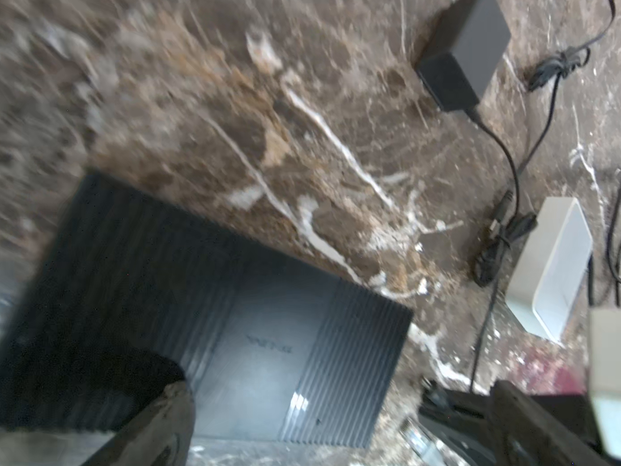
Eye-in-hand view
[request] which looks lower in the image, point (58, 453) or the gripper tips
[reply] point (58, 453)
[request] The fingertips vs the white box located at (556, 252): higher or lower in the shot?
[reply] lower
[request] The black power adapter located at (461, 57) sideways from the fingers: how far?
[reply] right by 2.5 in
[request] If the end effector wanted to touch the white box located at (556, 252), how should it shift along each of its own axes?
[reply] right by 7.1 in; down by 1.5 in; forward by 5.9 in
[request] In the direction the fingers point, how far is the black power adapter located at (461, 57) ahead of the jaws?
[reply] 4.3 in
